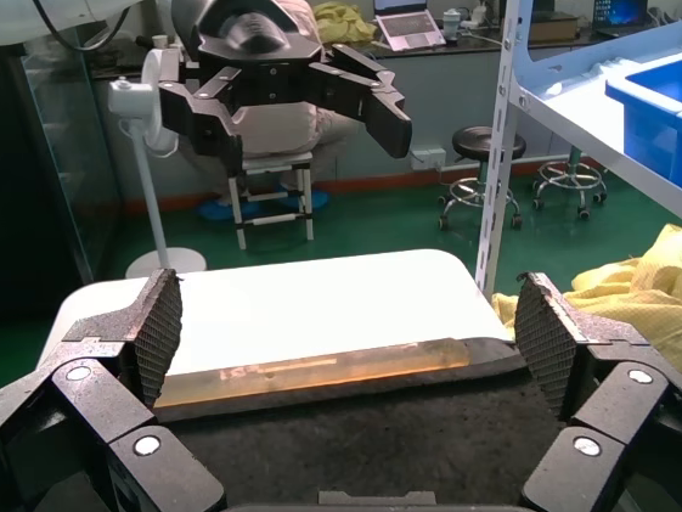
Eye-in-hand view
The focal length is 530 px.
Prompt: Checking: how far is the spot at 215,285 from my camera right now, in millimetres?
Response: 749 millimetres

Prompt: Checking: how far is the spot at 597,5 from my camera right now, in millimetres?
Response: 2763 millimetres

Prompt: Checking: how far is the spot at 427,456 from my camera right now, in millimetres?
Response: 492 millimetres

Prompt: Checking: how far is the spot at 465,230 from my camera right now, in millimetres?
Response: 2549 millimetres

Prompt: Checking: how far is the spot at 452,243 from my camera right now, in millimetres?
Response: 2435 millimetres

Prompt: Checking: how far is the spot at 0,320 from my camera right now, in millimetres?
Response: 1954 millimetres

